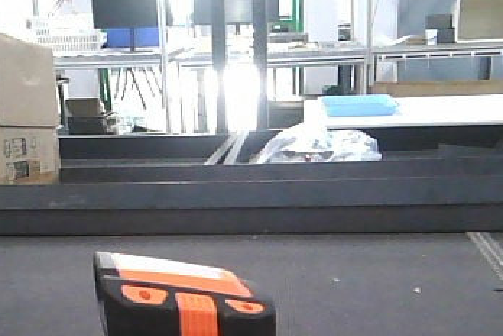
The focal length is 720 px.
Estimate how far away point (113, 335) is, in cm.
35.5
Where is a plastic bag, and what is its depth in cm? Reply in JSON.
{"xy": [301, 144], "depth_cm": 175.0}
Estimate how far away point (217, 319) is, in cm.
36.5
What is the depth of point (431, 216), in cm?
98.4
